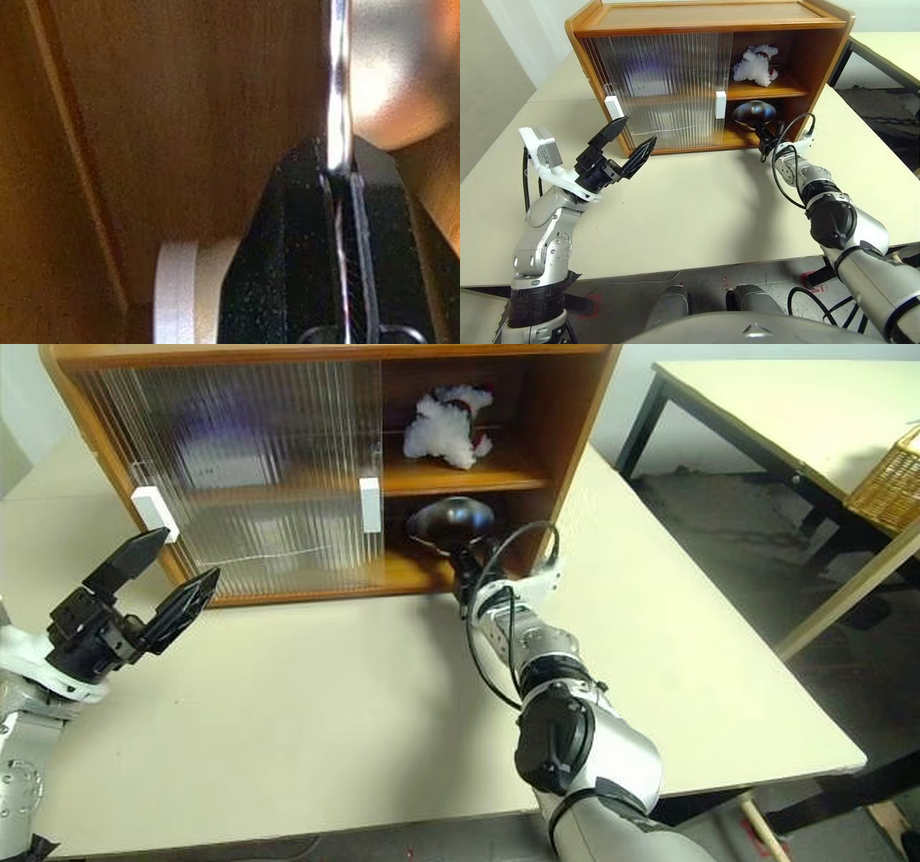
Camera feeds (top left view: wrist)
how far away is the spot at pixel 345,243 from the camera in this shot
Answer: 8.6cm
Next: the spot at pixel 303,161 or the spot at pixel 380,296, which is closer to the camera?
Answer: the spot at pixel 380,296
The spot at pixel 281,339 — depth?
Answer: 7.2cm
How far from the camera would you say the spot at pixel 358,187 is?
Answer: 8.9cm
